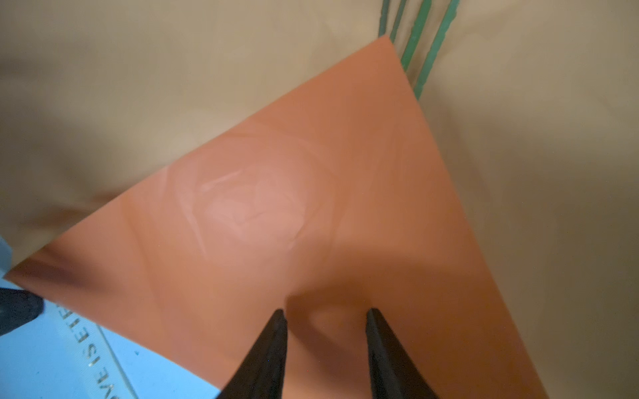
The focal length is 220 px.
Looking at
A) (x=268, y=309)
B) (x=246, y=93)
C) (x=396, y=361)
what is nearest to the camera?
(x=396, y=361)

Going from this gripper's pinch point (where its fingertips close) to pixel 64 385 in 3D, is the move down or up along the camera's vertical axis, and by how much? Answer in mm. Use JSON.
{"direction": "down", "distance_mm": 61}

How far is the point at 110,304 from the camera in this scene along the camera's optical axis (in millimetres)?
118

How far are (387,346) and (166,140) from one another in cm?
16.1

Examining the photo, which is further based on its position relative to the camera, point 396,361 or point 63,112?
point 63,112

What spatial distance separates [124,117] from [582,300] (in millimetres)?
291

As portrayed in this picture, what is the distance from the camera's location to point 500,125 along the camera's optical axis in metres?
0.13

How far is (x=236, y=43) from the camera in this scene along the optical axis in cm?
14.4

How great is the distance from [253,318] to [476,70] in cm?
18.0

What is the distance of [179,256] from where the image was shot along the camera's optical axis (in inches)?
4.34

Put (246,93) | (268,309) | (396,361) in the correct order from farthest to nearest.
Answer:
(246,93)
(268,309)
(396,361)

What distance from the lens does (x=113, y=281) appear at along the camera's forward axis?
0.12 m

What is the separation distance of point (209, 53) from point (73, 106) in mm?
99

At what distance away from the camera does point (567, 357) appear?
0.12 metres

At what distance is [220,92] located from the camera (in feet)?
0.47

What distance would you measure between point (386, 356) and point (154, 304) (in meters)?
0.12

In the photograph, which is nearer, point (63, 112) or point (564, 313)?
point (564, 313)

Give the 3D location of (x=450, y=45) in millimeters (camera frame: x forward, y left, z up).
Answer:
(134, -75, 84)

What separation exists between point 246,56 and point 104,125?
104mm

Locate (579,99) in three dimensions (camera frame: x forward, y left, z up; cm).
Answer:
(12.7, -14.4, 5.1)

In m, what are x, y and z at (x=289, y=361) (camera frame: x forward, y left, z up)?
(0.110, 0.018, -0.077)

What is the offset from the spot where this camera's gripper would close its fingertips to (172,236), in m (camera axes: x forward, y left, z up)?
(0.017, 0.075, 0.031)

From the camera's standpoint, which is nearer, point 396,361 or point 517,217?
point 396,361

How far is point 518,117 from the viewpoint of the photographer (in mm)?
129

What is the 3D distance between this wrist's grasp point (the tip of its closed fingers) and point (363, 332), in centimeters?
2.7

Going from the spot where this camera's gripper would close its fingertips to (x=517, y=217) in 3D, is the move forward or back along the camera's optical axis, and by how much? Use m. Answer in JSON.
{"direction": "forward", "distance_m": 0.031}

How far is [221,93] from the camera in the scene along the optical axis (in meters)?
0.14
